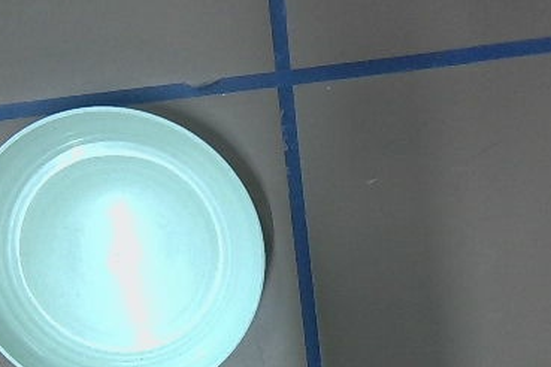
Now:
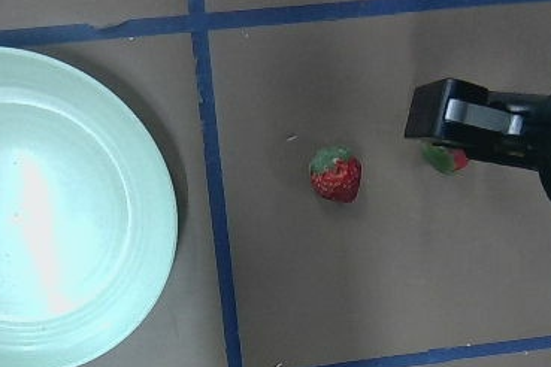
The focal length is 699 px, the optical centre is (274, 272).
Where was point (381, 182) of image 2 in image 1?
[457, 221]
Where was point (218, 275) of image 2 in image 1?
[302, 309]
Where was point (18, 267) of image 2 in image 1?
[120, 303]
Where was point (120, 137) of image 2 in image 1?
[213, 184]
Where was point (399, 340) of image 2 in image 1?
out of view
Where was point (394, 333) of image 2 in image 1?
[472, 366]
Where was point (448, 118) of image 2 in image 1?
moved
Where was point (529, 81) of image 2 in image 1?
out of view
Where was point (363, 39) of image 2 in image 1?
[438, 87]
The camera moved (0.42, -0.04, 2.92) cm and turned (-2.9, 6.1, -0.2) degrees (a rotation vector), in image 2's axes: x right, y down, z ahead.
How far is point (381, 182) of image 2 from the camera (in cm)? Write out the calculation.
Same point in image 1: (457, 221)
Lens distortion: small
Corrected for the turn = (457, 221) rotated by (2.9, -6.1, 0.2) degrees = (380, 187)
Shift in y = 187 − 182 = 5 px, too small to triangulate
Depth ≈ 45.4 cm
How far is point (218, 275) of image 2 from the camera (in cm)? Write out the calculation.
Same point in image 1: (302, 309)
Lens distortion: small
Corrected for the turn = (302, 309) rotated by (2.9, -6.1, 0.2) degrees = (227, 274)
Shift in x = 227 − 218 = 9 px, too small to triangulate
Depth ≈ 46.0 cm
